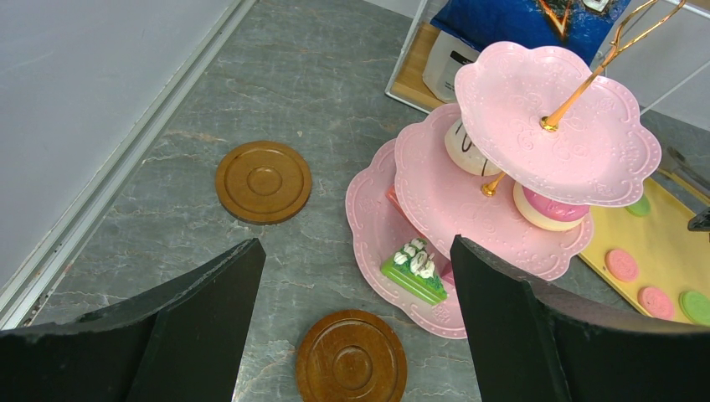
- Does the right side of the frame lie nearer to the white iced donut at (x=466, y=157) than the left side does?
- yes
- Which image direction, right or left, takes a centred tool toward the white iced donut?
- right
